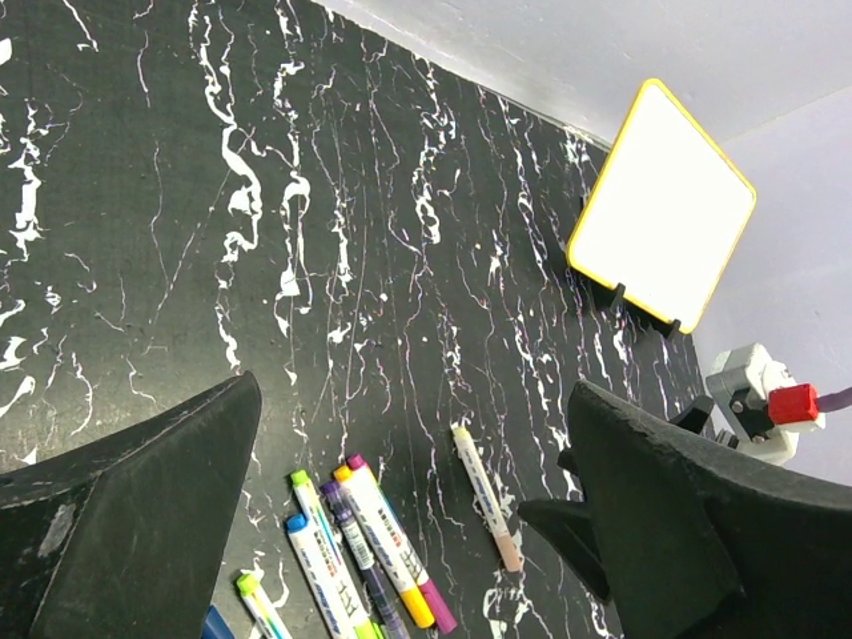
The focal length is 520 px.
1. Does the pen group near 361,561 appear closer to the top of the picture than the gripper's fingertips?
No
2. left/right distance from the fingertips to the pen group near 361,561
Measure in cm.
Left: 3.3 cm
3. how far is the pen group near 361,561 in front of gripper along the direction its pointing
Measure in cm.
1.4 cm
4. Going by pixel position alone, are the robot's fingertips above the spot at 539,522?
Yes
